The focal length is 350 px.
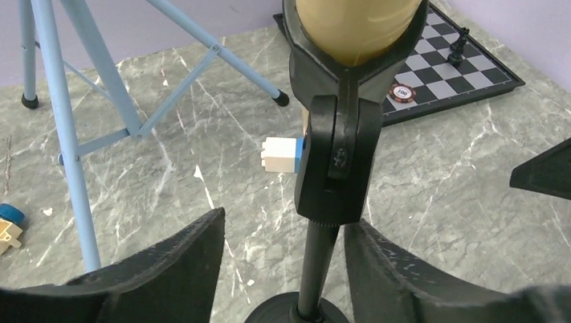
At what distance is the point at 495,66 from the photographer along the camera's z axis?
0.565m

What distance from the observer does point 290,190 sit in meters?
0.435

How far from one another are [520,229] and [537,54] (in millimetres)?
402

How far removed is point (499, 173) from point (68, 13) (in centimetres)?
51.5

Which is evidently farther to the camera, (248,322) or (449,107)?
(449,107)

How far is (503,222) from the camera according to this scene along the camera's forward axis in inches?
15.91

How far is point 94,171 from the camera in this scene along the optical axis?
45.4cm

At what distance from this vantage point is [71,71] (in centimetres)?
57.7

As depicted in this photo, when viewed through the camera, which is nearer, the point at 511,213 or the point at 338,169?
the point at 338,169

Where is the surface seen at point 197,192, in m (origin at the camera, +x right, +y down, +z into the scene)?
(-0.108, 0.039, 0.433)

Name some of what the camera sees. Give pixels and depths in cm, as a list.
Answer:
- black mic stand (312, 263): 14.6 cm

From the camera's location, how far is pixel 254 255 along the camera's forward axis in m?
0.380

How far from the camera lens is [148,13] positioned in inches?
22.64

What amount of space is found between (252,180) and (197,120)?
137 mm

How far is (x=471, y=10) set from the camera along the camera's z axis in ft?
2.394

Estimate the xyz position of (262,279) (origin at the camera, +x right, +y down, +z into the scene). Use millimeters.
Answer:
(-24, 125, 363)

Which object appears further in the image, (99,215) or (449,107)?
(449,107)

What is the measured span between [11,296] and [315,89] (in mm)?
83
